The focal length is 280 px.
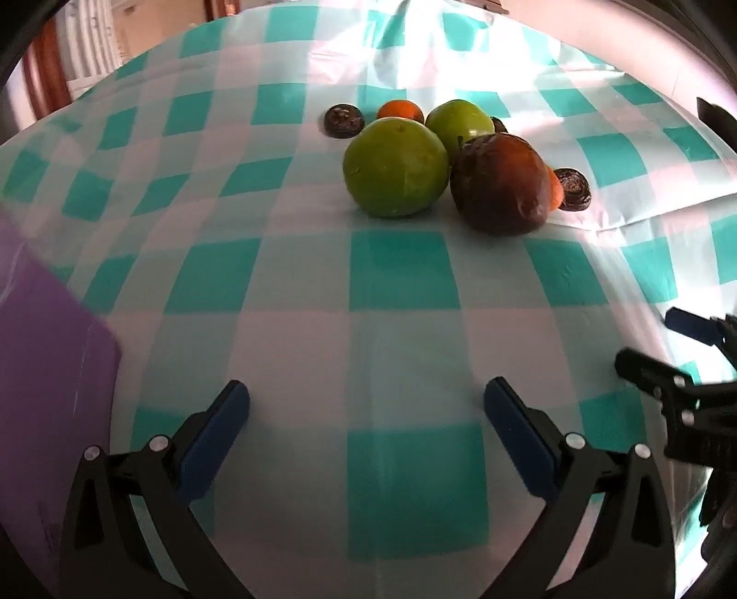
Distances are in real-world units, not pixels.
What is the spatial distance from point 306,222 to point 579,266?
17.8cm

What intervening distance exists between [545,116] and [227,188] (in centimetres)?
30.4

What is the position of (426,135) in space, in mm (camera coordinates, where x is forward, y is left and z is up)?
(139, -34, 95)

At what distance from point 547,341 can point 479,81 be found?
1.062ft

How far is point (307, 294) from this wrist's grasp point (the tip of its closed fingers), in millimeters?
49

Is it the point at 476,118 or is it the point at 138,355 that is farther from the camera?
the point at 476,118

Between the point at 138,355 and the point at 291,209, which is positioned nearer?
the point at 138,355

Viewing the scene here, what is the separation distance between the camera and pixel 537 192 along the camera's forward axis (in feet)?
0.417

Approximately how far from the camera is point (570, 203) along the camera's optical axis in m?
0.173

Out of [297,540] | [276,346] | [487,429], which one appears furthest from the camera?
[276,346]

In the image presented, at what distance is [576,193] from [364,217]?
17.4cm

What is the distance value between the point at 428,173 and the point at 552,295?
97mm

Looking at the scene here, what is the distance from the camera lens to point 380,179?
0.143 m

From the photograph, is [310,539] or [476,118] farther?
[476,118]

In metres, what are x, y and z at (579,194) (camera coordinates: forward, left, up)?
(0.170, -0.171, 0.087)

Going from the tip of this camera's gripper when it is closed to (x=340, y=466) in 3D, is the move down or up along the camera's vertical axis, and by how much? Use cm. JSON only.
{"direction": "down", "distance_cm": 2.7}

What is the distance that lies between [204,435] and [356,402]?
0.197 ft

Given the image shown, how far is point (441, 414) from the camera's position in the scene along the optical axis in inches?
4.14

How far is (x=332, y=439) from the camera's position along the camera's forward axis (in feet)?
0.329

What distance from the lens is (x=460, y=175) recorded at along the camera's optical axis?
146 mm

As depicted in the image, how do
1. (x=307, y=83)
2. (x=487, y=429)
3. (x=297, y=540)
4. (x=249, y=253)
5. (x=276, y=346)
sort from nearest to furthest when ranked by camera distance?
(x=297, y=540) → (x=487, y=429) → (x=276, y=346) → (x=249, y=253) → (x=307, y=83)

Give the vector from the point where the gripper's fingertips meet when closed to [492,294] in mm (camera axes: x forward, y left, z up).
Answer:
(5, -64, 39)

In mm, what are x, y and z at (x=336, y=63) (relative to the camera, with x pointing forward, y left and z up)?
(264, 39, 303)

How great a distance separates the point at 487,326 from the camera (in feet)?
0.414

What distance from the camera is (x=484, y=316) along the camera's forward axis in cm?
12.9

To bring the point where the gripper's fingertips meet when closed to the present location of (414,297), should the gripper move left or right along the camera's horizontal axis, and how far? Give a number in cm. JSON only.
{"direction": "right", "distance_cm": 2.3}

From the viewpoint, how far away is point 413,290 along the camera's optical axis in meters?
0.138
